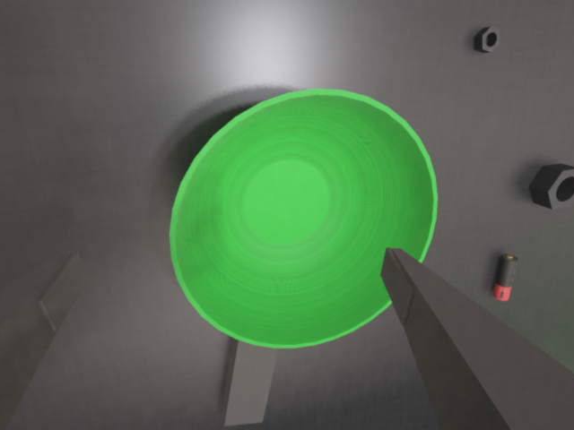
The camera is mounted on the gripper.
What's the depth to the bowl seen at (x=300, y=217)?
11.1 inches
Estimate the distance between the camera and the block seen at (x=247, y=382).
12.2 inches
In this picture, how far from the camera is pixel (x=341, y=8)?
9.3 inches
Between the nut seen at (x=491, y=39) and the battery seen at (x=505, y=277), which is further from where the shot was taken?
The battery
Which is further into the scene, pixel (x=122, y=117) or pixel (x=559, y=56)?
Pixel (x=559, y=56)
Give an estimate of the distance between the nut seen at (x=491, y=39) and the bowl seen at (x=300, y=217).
8.0 inches
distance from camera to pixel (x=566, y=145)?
13.3 inches
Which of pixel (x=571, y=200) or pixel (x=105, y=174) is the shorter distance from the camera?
Pixel (x=105, y=174)
